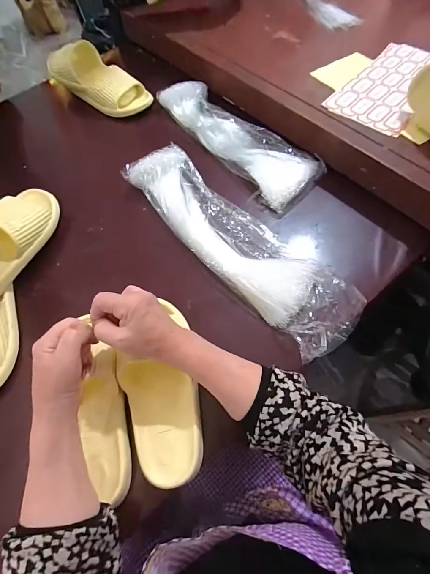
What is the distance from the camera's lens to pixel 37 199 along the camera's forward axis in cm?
57.6

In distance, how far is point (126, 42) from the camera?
96.6 cm

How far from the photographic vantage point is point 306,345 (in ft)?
1.43

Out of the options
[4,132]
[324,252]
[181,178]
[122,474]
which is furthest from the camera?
[4,132]

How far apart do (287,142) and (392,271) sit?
0.34m

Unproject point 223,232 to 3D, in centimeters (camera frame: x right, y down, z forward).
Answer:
(1.5, -9.5, 53.3)

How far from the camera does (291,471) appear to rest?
0.35 m

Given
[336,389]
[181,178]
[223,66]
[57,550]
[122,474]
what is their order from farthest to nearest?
[336,389], [223,66], [181,178], [122,474], [57,550]

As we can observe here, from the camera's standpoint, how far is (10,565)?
283 mm

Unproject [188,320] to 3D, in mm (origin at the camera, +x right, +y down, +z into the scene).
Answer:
(-42, 53, 484)

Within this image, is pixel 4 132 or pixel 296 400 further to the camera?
pixel 4 132

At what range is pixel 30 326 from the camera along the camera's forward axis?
505mm

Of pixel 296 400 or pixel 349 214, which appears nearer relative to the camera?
pixel 296 400

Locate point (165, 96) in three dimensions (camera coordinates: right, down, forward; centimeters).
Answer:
(-11.7, -44.9, 72.6)

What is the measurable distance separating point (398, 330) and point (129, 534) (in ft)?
3.72

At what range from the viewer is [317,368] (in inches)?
47.75

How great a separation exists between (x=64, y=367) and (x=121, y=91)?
69.7 centimetres

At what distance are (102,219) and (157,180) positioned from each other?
0.422ft

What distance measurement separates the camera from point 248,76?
65.4cm

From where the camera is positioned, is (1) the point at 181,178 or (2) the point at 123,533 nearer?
(2) the point at 123,533

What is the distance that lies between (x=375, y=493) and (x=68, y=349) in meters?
0.31

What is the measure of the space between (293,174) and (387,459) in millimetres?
476

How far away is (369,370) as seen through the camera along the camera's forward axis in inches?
47.71
